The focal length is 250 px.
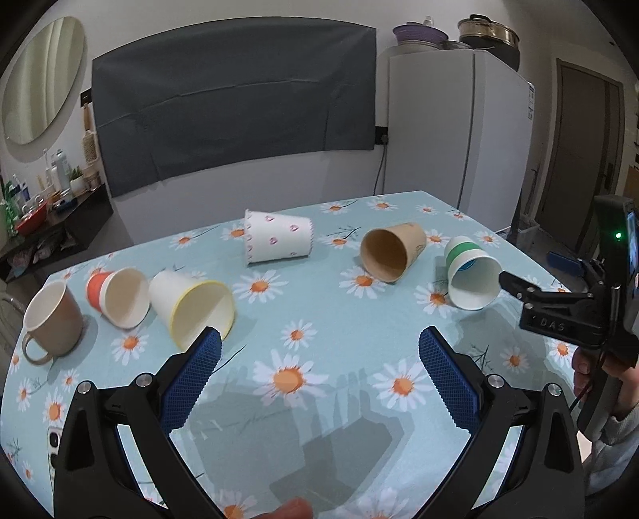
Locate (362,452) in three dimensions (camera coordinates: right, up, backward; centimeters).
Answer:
(3.4, -15.0, -14.6)

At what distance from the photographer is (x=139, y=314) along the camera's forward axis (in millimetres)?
249

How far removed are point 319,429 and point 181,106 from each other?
3.216ft

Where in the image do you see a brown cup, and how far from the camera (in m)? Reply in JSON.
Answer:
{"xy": [393, 252], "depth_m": 0.348}

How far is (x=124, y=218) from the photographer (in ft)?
2.586

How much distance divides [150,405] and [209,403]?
15.7 cm

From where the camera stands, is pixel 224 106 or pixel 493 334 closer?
pixel 493 334

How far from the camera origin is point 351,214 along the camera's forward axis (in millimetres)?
482

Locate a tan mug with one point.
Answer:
(52,319)

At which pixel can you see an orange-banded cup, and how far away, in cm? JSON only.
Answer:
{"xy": [118, 292], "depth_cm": 21.9}

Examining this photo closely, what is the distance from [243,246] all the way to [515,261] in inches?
19.24

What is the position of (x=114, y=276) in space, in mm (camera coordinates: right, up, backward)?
(-234, -19, -210)

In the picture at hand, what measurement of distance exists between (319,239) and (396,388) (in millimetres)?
265

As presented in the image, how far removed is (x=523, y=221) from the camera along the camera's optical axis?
1.629 m

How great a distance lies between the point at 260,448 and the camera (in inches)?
5.82

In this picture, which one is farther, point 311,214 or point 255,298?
point 311,214

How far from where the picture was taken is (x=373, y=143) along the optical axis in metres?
1.028

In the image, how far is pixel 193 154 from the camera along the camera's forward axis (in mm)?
779

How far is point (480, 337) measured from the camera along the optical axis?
22.9cm

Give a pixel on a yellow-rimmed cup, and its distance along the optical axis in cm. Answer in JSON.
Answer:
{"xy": [196, 308], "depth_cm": 21.7}

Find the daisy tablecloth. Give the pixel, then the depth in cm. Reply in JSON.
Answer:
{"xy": [320, 311], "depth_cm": 27.3}

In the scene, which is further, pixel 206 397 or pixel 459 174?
pixel 459 174
